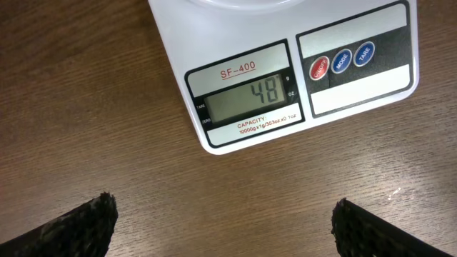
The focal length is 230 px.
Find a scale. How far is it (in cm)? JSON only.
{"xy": [286, 65], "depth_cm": 14.8}
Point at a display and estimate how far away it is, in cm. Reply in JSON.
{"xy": [259, 93], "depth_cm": 15.3}
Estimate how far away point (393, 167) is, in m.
0.181
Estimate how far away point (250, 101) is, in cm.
15.5
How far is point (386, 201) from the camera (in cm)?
18.6
